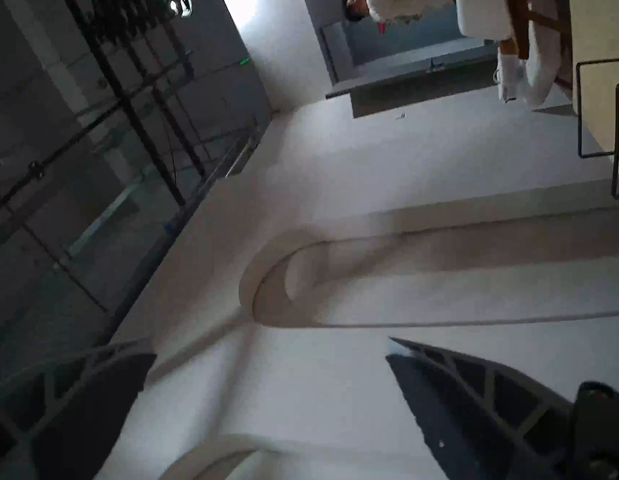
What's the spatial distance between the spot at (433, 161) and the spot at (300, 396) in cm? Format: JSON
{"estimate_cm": 163}
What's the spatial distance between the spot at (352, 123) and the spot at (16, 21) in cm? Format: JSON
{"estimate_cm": 316}
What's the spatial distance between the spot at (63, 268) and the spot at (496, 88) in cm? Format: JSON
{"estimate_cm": 384}
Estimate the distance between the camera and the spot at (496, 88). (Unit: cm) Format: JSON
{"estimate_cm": 317}
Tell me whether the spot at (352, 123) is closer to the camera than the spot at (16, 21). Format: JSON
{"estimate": false}
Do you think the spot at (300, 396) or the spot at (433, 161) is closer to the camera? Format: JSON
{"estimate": "spot at (300, 396)"}
